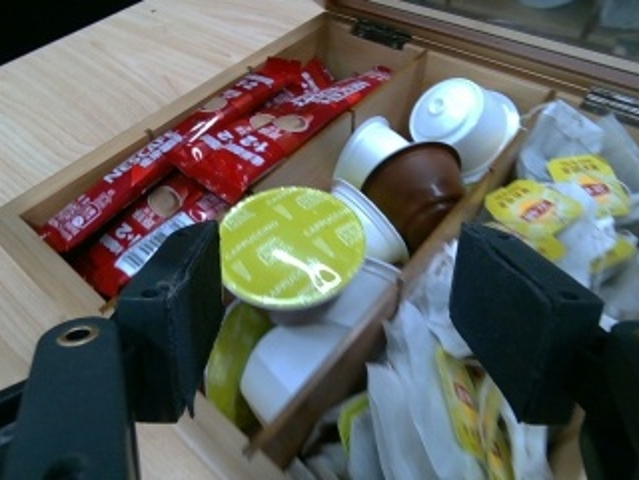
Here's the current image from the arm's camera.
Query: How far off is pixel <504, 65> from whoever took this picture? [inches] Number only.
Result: 8.7
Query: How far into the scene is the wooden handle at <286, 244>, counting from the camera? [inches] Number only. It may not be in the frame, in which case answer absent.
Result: absent
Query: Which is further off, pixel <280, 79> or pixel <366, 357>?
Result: pixel <280, 79>
